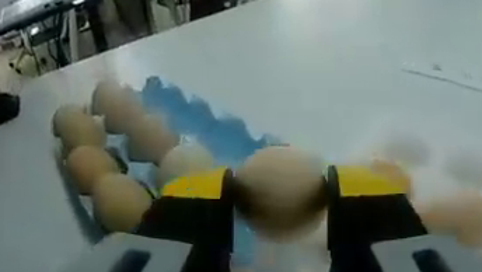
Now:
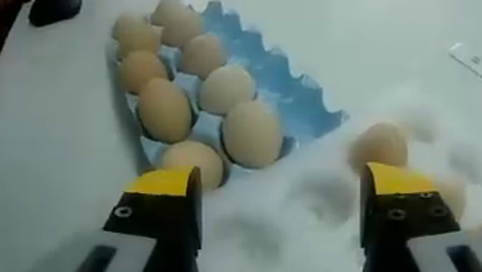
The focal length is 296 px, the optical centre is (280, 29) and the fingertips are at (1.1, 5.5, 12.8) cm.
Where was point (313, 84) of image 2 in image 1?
[278, 143]
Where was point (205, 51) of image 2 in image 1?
[153, 132]
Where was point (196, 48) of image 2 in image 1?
[143, 131]
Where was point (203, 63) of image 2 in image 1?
[154, 147]
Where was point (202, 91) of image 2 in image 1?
[159, 178]
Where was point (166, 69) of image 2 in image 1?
[116, 161]
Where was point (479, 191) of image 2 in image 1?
out of view
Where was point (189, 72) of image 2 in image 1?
[142, 159]
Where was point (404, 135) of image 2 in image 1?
[399, 168]
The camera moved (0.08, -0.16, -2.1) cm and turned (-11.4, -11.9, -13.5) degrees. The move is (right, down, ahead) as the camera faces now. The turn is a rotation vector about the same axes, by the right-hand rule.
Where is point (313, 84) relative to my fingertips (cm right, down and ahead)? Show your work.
In image 1: (278, 143)
Lens distortion: small
Without the rotation = (278, 143) rotated by (11.4, 11.9, 13.5) degrees = (319, 84)
Parallax in x = 319 - 313 = 6 px, too small to triangulate
Depth ≈ 24.3 cm
Right of the camera = (x - centre x) × depth / focal length = (313 - 280) × 24.3 / 296 = 2.7 cm
Down from the camera = (y - centre y) × depth / focal length = (84 - 29) × 24.3 / 296 = 4.5 cm
Offset = (right, down, depth) - fingertips = (2.7, 4.5, 24.3) - (1.1, 5.5, 12.8) = (1.6, -1.0, 11.5) cm
Between the fingers? no
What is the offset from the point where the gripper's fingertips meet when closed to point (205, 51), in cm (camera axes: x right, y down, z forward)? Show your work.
In image 1: (153, 132)
Lens distortion: too large to triangulate
Depth ≈ 24.0 cm
Right of the camera = (x - centre x) × depth / focal length = (205 - 280) × 24.0 / 296 = -6.1 cm
Down from the camera = (y - centre y) × depth / focal length = (51 - 29) × 24.0 / 296 = 1.8 cm
Offset = (right, down, depth) - fingertips = (-6.1, 1.8, 24.0) - (1.1, 5.5, 12.8) = (-7.2, -3.7, 11.2) cm
Between the fingers? no
